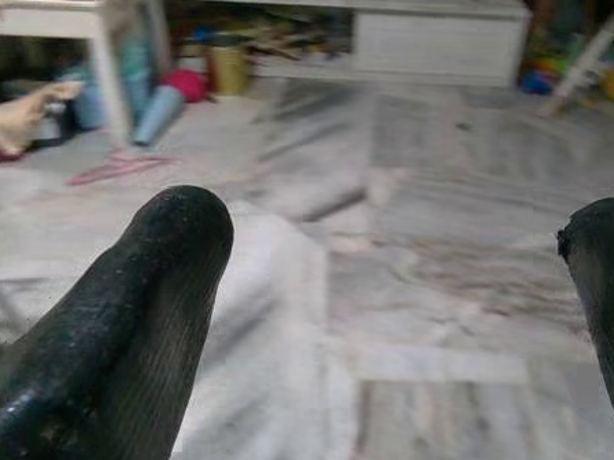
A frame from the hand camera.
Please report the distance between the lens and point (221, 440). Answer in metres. Roughly 0.921 m
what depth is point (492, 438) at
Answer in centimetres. Roughly 91.4 cm
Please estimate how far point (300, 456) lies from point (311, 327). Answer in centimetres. Roughly 25.7 cm
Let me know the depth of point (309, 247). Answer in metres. Roughly 1.277 m
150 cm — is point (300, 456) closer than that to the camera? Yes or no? Yes
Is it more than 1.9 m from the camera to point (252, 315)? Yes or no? No
